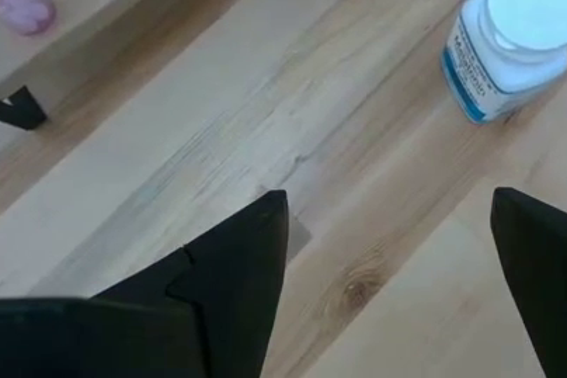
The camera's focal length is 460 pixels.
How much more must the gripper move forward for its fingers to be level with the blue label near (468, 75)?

12.3cm.

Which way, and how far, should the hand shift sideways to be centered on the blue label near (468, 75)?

Right: 4.8cm.

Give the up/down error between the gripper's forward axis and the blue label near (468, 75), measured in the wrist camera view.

Up: 0.5cm.

